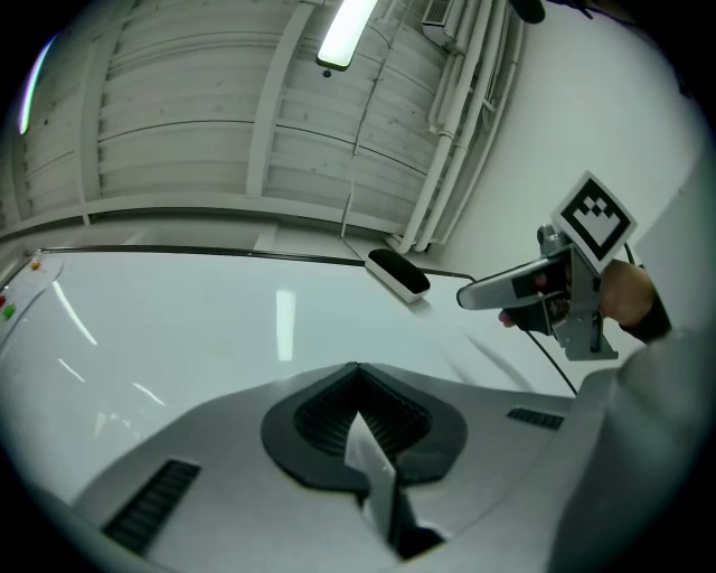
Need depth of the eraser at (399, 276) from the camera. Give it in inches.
Approximately 10.7 inches
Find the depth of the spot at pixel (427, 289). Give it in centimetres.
Approximately 25.9 centimetres
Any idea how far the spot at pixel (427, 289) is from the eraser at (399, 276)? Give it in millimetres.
Approximately 49 millimetres
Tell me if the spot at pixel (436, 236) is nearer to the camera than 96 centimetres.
No
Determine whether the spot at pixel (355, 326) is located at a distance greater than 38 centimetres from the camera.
No
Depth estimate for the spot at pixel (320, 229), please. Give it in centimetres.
Approximately 133.3 centimetres
